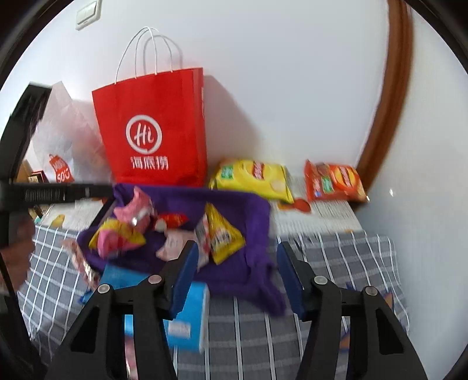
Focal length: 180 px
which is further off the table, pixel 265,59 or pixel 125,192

pixel 265,59

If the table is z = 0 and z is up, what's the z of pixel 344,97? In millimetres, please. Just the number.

254

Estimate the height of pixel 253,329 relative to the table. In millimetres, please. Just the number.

0

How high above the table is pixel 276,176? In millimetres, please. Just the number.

40

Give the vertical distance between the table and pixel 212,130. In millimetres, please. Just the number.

124

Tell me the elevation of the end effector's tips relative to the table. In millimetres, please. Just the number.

155

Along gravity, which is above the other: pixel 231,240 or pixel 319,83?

pixel 319,83

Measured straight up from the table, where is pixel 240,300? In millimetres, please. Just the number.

0

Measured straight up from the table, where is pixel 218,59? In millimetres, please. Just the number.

299

